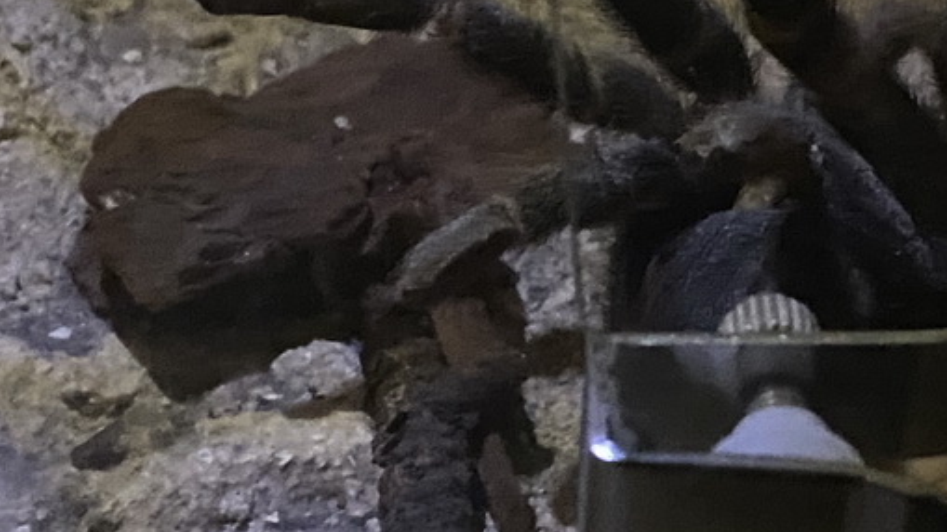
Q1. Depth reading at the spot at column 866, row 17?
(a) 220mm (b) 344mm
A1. (a)

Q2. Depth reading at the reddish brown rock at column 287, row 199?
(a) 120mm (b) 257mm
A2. (b)

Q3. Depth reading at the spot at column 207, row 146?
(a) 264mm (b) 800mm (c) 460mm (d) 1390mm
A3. (a)

